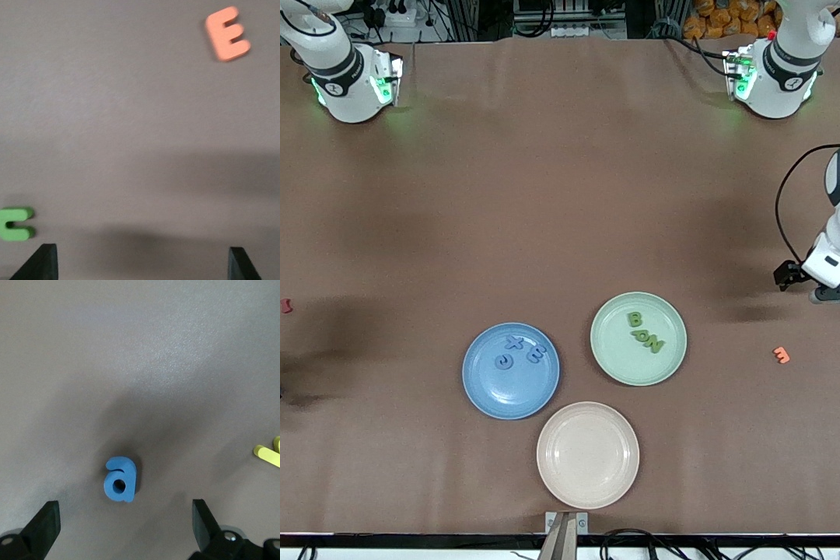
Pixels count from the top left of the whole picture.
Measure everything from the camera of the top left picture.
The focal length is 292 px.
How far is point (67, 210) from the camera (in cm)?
21.3
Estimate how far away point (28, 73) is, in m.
0.208
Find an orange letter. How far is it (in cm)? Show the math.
Position in the image: (227, 35)
Edges: (218, 11), (236, 57)
Span in pixels = √((236 − 218)² + (57 − 11)²) = 49 px
Physical span ≈ 3.3 cm
Depth = focal length × physical span / span in pixels = 292 × 3.3 / 49 = 19.7 cm
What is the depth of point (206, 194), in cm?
20.7
